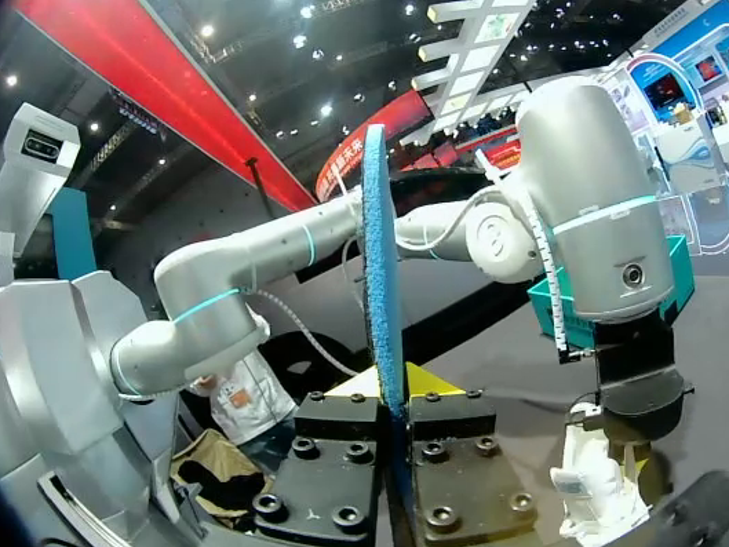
[request] Is the spot at (240, 132) at a shallower depth than the spot at (525, 365)?
[reply] no
[request] Is the spot at (466, 279) at a shallower depth than the spot at (316, 33)?
[reply] yes
[request] Is the spot at (185, 93) at a shallower depth than the spot at (618, 204)?
[reply] no
[request] I'd like the distance from the camera to the spot at (449, 269). Roughly is fine.
[reply] 2.6 m
[request] Estimate the real-world distance between the spot at (449, 269) and the spot at (316, 33). Roughly is fine.
[reply] 4.7 m
